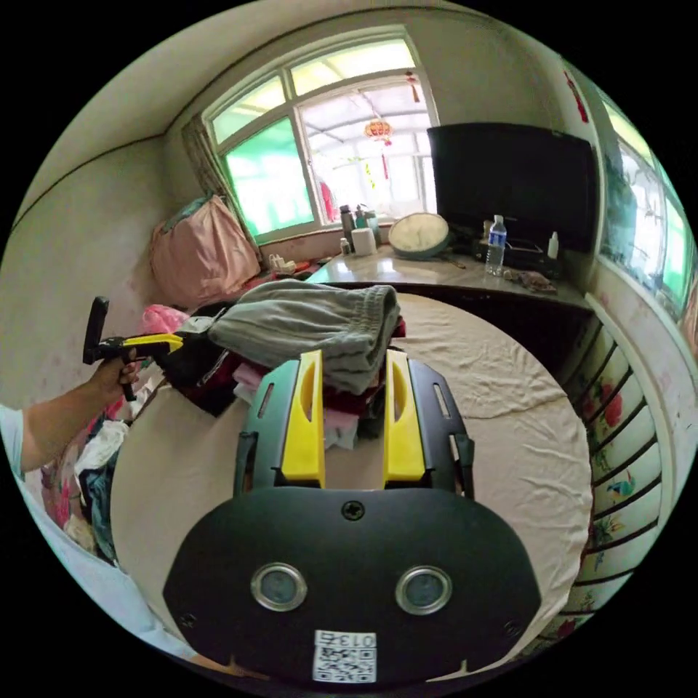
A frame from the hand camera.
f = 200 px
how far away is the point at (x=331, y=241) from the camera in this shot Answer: 5.1 feet
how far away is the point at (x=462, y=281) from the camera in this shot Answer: 2.6 feet
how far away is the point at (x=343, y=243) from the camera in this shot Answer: 4.2 feet
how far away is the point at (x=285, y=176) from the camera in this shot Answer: 4.6 feet
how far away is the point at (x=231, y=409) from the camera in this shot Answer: 1.7 feet
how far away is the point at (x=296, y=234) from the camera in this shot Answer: 5.7 feet
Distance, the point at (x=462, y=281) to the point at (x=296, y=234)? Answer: 5.3 feet
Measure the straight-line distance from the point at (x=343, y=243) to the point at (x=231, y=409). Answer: 4.0 feet
